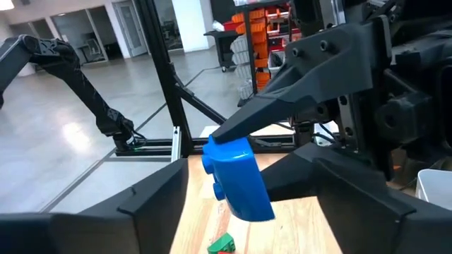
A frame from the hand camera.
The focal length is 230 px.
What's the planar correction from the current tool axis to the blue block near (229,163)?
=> left: 0.009 m; up: 0.011 m
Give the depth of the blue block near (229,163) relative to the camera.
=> 0.091 m
